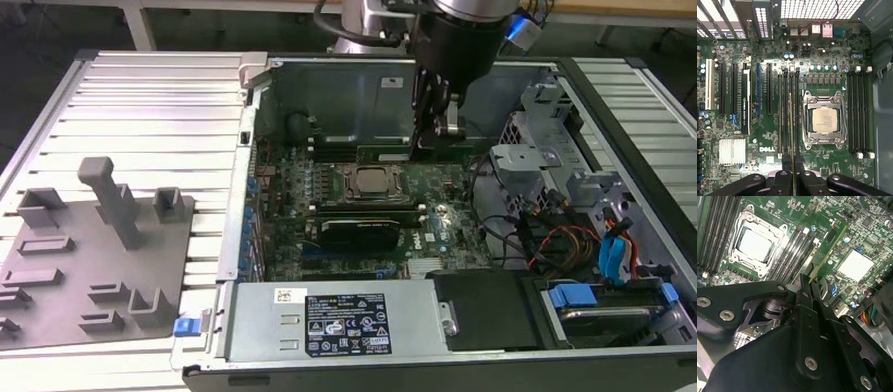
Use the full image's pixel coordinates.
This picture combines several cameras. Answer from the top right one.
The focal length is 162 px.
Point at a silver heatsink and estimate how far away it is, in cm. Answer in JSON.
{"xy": [732, 151], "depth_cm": 27.1}
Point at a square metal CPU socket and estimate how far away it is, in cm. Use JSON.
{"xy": [822, 120], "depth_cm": 28.0}
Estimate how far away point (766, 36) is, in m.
0.274
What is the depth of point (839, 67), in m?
0.293
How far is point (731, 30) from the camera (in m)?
0.255
